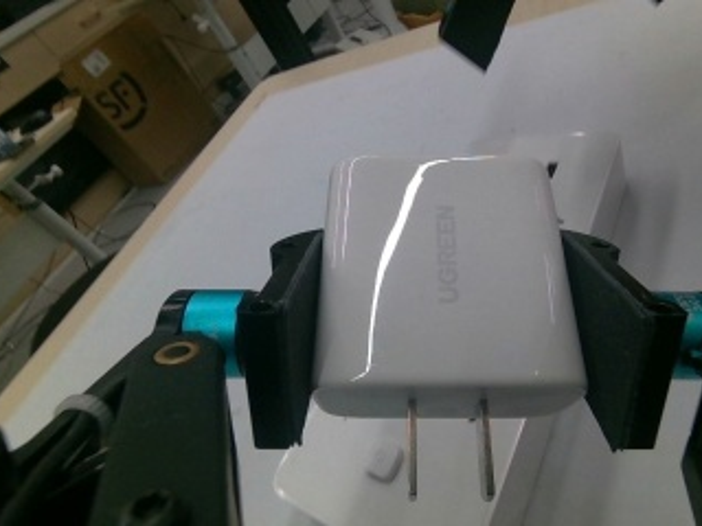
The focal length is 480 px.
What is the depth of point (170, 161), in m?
2.523
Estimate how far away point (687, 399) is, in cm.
17.4
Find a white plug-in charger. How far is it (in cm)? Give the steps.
Position in the image: (446, 334)
Endpoints: (321, 288), (567, 288)
Size in pixels = 567 − 321 = 246 px
Real size ≈ 4.2 cm
Depth = focal length × real size / size in pixels = 480 × 4.2 / 246 = 8.2 cm
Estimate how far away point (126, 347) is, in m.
0.344
